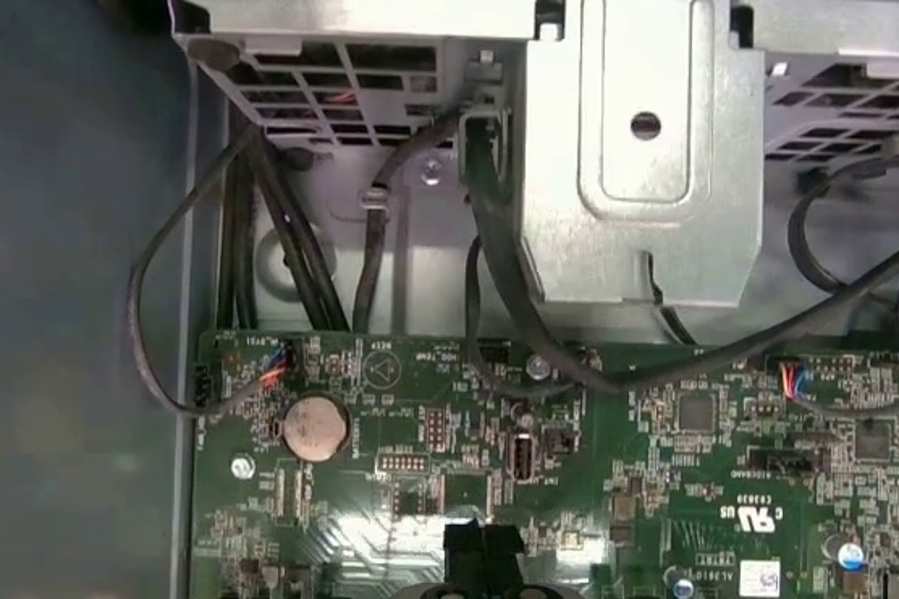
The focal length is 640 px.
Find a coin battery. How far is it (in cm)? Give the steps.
Position in the image: (314, 424)
Opposite edges: (294, 454), (335, 400)
Size in pixels = √((335 - 294)² + (454 - 400)²) = 68 px
Real size ≈ 2.2 cm
Distance = focal length × real size / size in pixels = 640 × 2.2 / 68 = 20.7 cm
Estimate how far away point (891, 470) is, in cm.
20.8
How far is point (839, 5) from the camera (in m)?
0.131
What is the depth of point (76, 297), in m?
0.143
